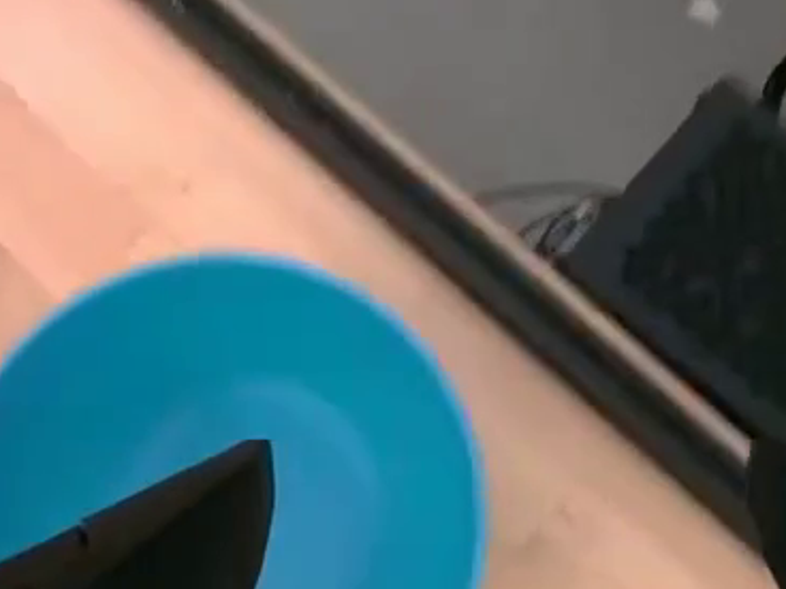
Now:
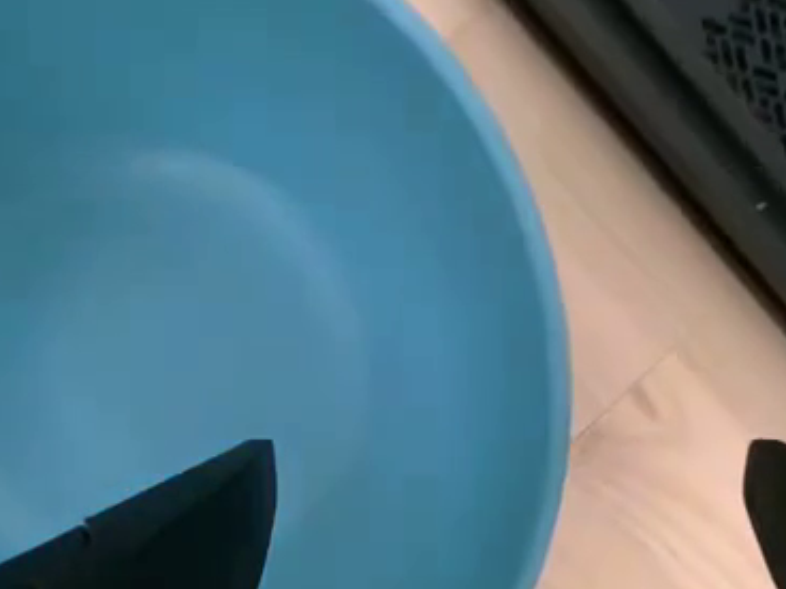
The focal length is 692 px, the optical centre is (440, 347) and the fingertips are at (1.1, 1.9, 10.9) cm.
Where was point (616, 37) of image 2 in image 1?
[522, 306]
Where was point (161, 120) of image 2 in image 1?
[258, 363]
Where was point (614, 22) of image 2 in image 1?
[522, 298]
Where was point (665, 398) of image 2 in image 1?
[578, 513]
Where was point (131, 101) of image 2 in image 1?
[242, 353]
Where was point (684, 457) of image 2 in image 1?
[595, 553]
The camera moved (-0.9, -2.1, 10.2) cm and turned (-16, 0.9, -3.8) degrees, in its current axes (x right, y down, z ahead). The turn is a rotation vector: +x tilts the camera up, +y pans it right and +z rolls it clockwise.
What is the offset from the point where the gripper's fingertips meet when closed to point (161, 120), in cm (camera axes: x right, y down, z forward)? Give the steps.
In image 1: (258, 363)
Lens distortion: small
Corrected for the turn = (258, 363) rotated by (16, -0.9, 3.8) degrees = (245, 152)
Shift in x = 245 - 161 = 84 px
Pixels from centre = 245 - 440 = -195 px
Depth = (focal length * move right - pixels from centre * move ahead) / shift = (692 * (-0.9) - (-195) * 10.2) / 84 = (-622.8 - (-1989)) / 84 = 1366.2 / 84 = 16.3 cm
Right of the camera = (x - centre x) * depth / focal length = (161 - 440) * 16.3 / 692 = -6.6 cm
Down from the camera = (y - centre y) * depth / focal length = (120 - 347) * 16.3 / 692 = -5.3 cm
From the fingertips = (right, down, depth) - fingertips = (-6.6, -5.3, 16.3) - (1.1, 1.9, 10.9) = (-7.7, -7.2, 5.4) cm
Is that point where the fingertips would close? no
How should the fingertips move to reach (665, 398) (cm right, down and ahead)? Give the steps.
In image 1: (578, 513)
Lens distortion: small
Corrected for the turn = (578, 513) rotated by (16, -0.9, 3.8) degrees = (558, 325)
Shift in x = 558 - 665 = -107 px
Pixels from centre = 558 - 440 = 118 px
Depth = (focal length * move right - pixels from centre * move ahead) / shift = (692 * (-0.9) - 118 * 10.2) / (-107) = (-622.8 - 1203.6) / (-107) = -1826.4 / (-107) = 17.1 cm
Right of the camera = (x - centre x) * depth / focal length = (665 - 440) * 17.1 / 692 = 5.6 cm
Down from the camera = (y - centre y) * depth / focal length = (398 - 347) * 17.1 / 692 = 1.3 cm
From the fingertips = (right, down, depth) - fingertips = (5.6, 1.3, 17.1) - (1.1, 1.9, 10.9) = (4.5, -0.6, 6.2) cm
Is that point where the fingertips would close? no
